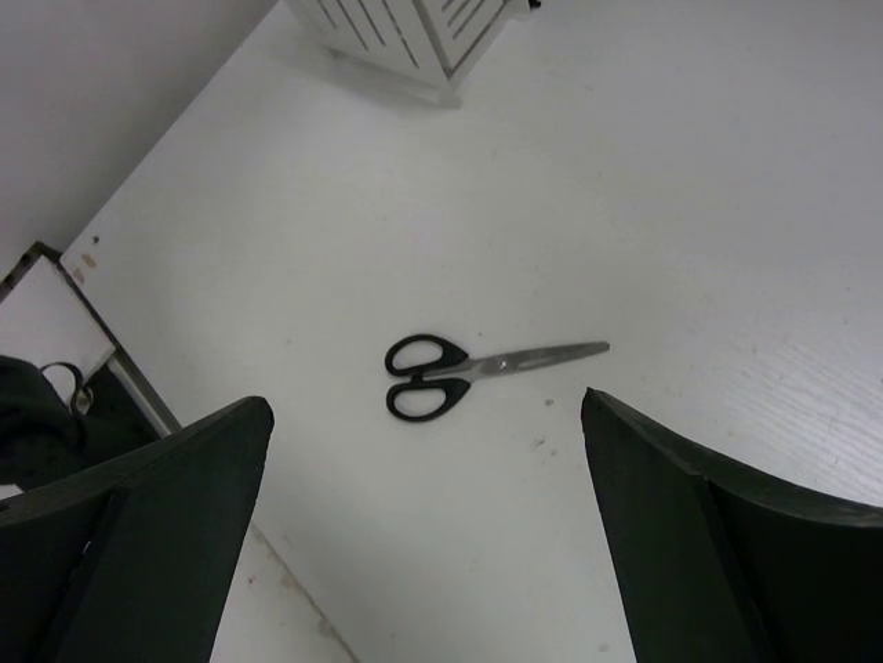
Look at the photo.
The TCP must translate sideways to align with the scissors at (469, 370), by 0.024m right.
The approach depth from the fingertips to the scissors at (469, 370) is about 0.144m.
